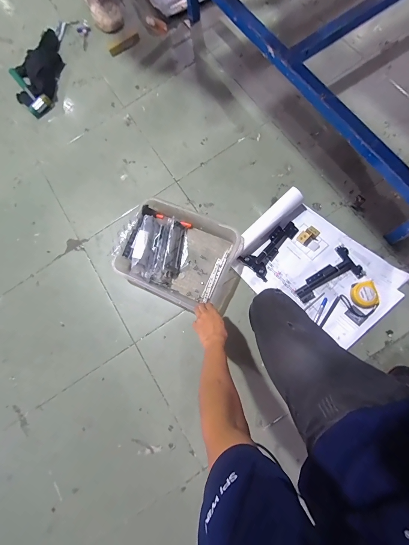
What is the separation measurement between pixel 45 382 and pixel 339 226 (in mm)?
1025

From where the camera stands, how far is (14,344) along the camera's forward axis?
0.825m

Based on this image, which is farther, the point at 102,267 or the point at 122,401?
the point at 102,267

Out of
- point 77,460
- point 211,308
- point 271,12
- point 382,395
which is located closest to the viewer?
point 382,395

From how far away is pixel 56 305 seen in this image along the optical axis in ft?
2.789

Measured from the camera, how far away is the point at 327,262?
77.4 cm

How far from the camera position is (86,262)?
0.874 meters

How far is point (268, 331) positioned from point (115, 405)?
1.696ft

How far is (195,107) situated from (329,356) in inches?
36.12

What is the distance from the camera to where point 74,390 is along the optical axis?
787 mm

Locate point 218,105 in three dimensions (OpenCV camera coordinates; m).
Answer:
(0.052, -0.602, 0.925)

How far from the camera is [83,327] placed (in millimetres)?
828

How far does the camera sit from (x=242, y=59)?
36.57 inches

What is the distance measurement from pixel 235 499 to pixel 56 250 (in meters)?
0.900

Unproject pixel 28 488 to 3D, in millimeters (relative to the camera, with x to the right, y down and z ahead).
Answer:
(-498, 611, 738)

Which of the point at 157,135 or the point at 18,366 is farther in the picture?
the point at 157,135

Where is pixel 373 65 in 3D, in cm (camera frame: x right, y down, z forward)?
(57.6, -70.7, 87.3)

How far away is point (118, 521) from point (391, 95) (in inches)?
60.36

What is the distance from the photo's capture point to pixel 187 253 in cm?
84.6

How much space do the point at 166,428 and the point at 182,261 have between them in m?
0.496

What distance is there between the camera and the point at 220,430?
0.350m

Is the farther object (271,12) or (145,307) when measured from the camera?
(271,12)

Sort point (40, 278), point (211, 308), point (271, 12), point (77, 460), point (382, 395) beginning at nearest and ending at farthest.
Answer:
1. point (382, 395)
2. point (211, 308)
3. point (77, 460)
4. point (40, 278)
5. point (271, 12)
